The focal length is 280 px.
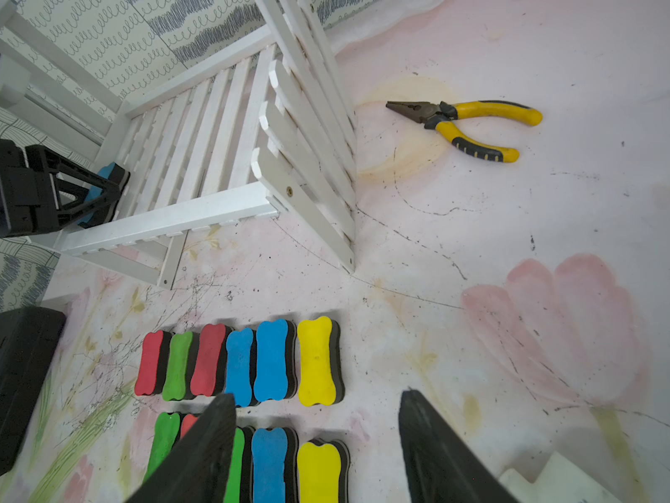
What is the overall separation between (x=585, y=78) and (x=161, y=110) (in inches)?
17.73

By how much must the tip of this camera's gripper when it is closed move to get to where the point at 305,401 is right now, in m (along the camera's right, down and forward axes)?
(-0.020, 0.074, 0.152)

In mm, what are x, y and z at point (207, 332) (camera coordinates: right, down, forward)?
(-151, 89, 324)

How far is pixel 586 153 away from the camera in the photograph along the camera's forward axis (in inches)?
10.05

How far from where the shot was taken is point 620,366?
0.656ft

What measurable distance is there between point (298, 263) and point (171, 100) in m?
0.24

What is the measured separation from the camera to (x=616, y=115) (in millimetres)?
257

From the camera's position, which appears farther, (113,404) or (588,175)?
(113,404)

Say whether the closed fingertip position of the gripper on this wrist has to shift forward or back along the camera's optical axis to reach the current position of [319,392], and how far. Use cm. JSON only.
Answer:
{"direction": "forward", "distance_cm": 15.1}

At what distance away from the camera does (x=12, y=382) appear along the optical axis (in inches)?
16.13

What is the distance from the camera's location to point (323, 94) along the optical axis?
26.6 centimetres

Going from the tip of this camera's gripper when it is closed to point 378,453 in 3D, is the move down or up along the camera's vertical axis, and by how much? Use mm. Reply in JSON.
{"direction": "down", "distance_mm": 102}

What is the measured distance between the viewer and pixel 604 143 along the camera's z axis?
0.829ft

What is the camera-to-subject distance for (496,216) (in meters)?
0.26

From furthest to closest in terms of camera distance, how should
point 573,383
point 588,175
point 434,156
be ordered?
point 434,156, point 588,175, point 573,383

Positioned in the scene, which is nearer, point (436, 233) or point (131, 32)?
point (436, 233)

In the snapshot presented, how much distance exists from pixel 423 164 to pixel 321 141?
0.13 m

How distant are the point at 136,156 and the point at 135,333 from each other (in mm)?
244

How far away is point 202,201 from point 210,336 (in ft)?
0.57

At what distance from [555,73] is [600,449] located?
0.991 ft

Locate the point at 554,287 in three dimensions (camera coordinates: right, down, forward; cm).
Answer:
(16.7, 2.6, 22.9)

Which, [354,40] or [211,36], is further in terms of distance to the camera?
[211,36]

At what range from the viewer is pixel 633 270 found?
0.707 feet

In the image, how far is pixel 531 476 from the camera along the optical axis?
19.6 cm

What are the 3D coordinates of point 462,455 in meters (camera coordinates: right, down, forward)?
(0.029, 0.044, 0.069)

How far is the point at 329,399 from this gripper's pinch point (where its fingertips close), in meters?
0.16

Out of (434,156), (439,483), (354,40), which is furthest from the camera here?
(354,40)
